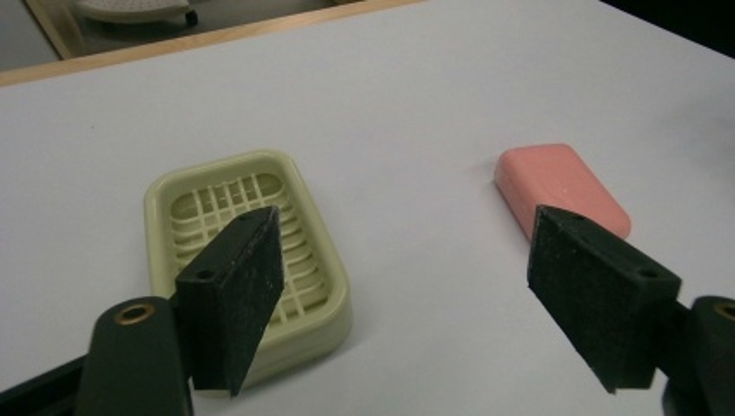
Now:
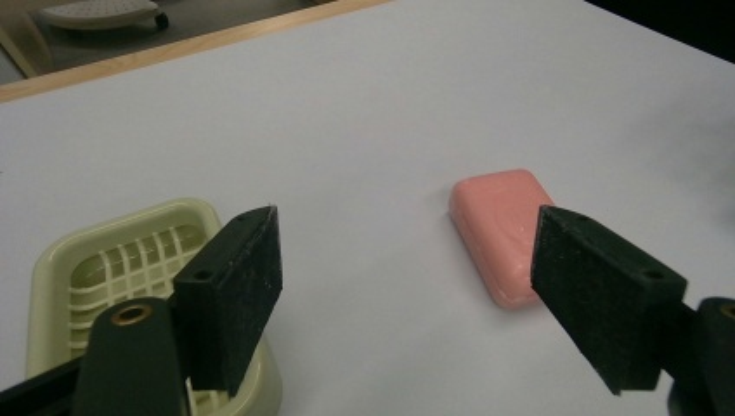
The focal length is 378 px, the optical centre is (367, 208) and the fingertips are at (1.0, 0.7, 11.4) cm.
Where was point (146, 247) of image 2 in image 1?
[231, 190]
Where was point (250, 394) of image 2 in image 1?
[334, 308]
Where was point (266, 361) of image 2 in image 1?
[347, 283]
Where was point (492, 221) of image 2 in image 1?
[538, 183]
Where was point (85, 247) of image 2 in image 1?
[180, 185]
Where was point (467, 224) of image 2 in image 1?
[513, 187]
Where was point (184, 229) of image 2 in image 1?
[263, 178]
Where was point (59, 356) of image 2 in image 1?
[170, 269]
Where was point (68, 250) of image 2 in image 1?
[166, 187]
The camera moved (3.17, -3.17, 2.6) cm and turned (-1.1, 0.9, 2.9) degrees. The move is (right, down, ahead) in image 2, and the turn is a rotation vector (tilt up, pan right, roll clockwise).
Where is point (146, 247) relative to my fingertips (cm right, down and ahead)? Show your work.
In image 1: (231, 190)
Lens distortion: small
With the camera's turn undone = (231, 190) rotated by (1.1, -0.9, -2.9) degrees = (223, 190)
Shift in x = 223 − 146 = 77 px
Pixels from centre = 223 − 367 = -144 px
Depth = (focal length × move right − pixels from centre × move ahead) / shift = (378 × 3.17 − (-144) × 2.6) / 77 = (1198.26 − (-374.4)) / 77 = 1572.66 / 77 = 20.4 cm
Right of the camera ≈ -12.1 cm
Down from the camera ≈ 2.1 cm
From the fingertips = (right, down, depth) − fingertips = (-12.1, 2.1, 20.4) − (1.0, 0.7, 11.4) = (-13.1, 1.4, 9.0) cm
Would the fingertips close on that exact spot? no
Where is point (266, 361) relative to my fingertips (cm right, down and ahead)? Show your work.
In image 1: (347, 283)
Lens distortion: small
With the camera's turn undone = (347, 283) rotated by (1.1, -0.9, -2.9) degrees = (345, 277)
Shift in y = 277 − 361 = -84 px
Pixels from centre = 277 − 208 = 69 px
Depth = (focal length × move down − pixels from centre × move ahead) / shift = (378 × (-3.17) − 69 × 2.6) / (-84) = (-1198.26 − 179.4) / (-84) = -1377.66 / (-84) = 16.4 cm
Right of the camera = (x − centre x) × depth / focal length = (266 − 367) × 16.4 / 378 = -4.4 cm
Down from the camera = (y − centre y) × depth / focal length = (361 − 208) × 16.4 / 378 = 6.6 cm
From the fingertips = (right, down, depth) − fingertips = (-4.4, 6.6, 16.4) − (1.0, 0.7, 11.4) = (-5.4, 5.9, 5.0) cm
Would the fingertips close on that exact spot? no
